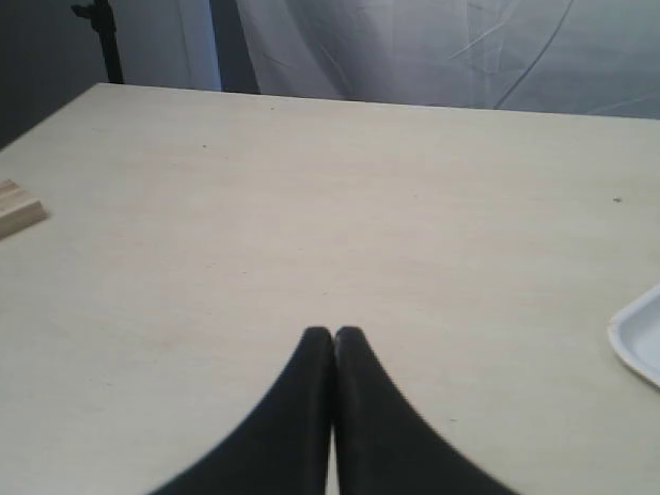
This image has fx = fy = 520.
closest to lens, the spot at [159, 466] or the spot at [285, 84] ... the spot at [159, 466]
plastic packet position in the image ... not in frame
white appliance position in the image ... not in the image
wooden block position in the image ... [11, 208]
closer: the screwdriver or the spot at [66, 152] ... no screwdriver in view
camera-to-tray distance ... 34.2 cm
